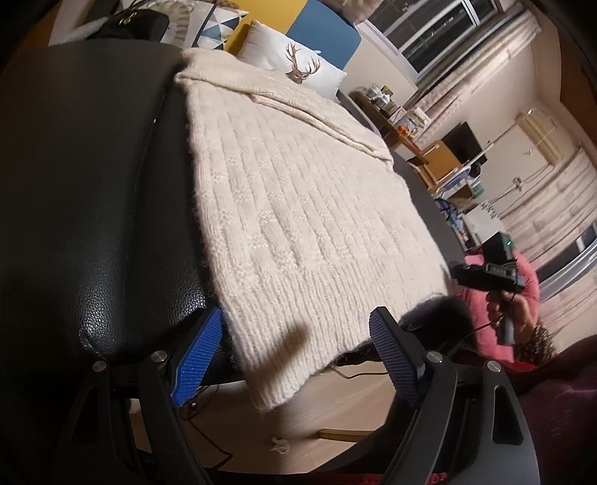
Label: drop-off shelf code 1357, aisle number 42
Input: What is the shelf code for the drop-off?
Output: The drop-off shelf code is 1357.
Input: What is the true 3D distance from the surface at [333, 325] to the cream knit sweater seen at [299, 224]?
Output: 8.2 centimeters
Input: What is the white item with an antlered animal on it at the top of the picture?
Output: It is a white pillow with a deer print.
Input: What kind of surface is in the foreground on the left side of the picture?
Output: It is a black, padded surface that looks like leather.
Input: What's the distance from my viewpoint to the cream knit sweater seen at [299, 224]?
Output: 18.1 centimeters
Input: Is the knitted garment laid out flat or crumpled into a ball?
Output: It is laid out mostly flat, with its lower edge hanging over the side.
